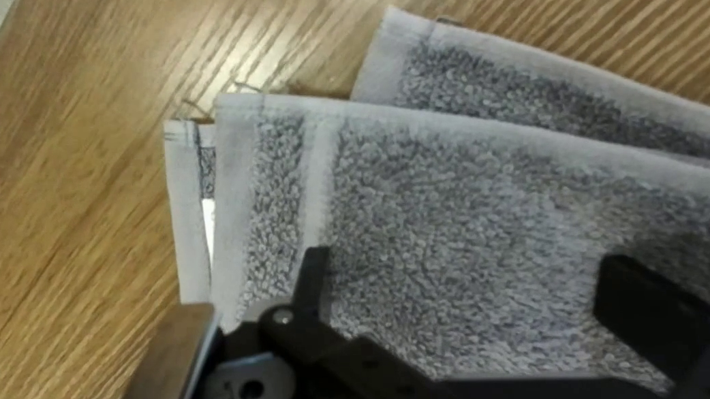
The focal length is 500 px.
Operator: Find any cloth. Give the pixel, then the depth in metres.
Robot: <485, 188>, 0.160 meters
